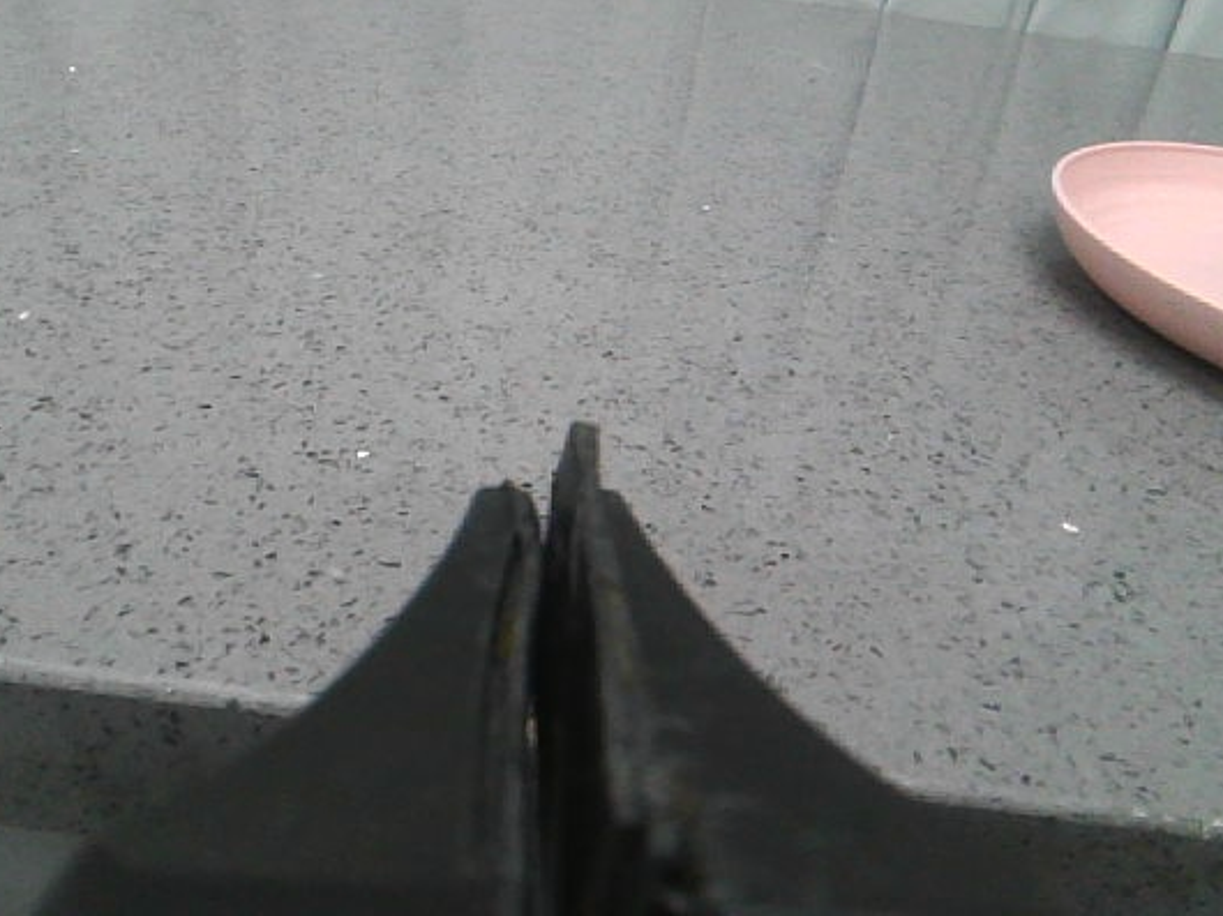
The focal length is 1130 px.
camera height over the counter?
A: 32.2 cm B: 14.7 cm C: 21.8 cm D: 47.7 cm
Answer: B
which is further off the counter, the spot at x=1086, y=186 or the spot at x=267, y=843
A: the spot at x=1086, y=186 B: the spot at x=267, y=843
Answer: B
